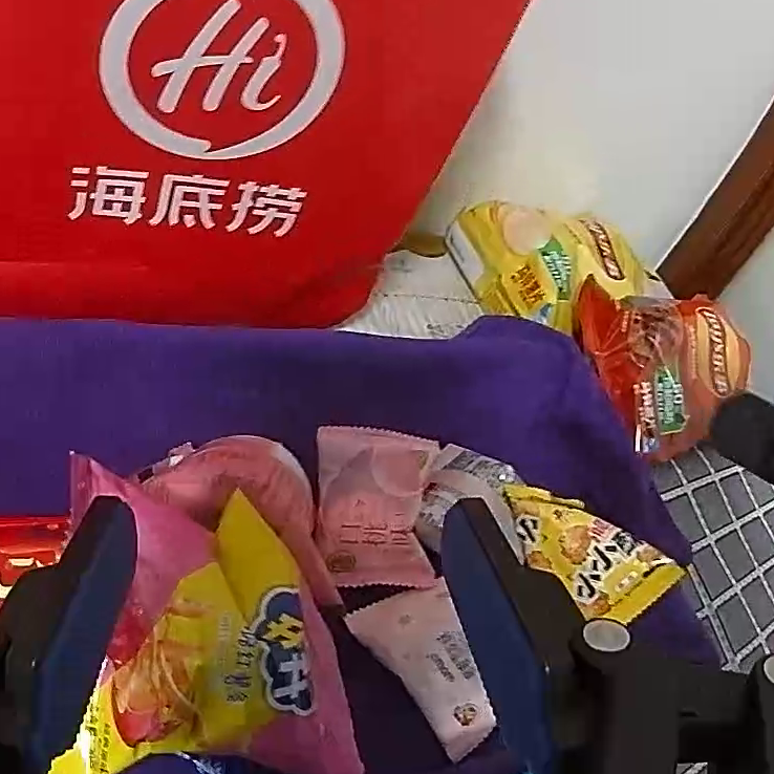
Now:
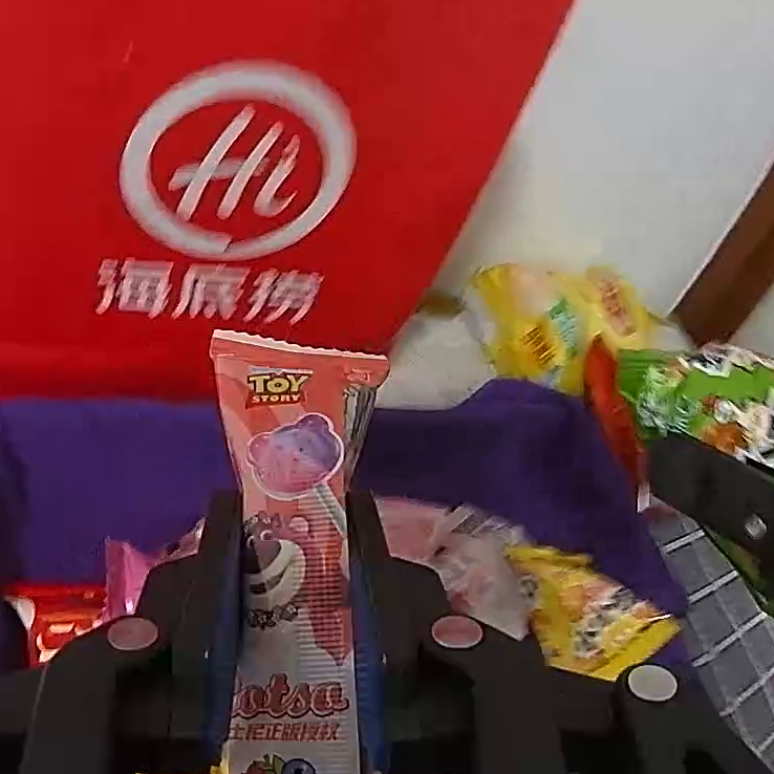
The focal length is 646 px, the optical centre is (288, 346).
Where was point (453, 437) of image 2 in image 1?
[444, 372]
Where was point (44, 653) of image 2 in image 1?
[0, 590]
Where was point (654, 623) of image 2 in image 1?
[658, 567]
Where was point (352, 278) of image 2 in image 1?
[340, 187]
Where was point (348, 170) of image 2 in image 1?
[338, 69]
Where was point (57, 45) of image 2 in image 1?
out of view
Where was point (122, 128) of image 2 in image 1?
[101, 15]
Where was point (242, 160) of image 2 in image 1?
[227, 54]
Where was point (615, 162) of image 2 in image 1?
[604, 106]
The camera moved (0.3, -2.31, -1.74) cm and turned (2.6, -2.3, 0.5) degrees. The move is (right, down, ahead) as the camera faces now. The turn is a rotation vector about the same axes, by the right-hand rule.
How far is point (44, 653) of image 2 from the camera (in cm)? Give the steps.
In image 1: (0, 590)
Lens distortion: too large to triangulate
Estimated depth ~ 20.7 cm
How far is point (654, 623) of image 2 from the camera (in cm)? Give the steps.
In image 1: (658, 567)
Lens distortion: too large to triangulate
Estimated depth ~ 24.2 cm
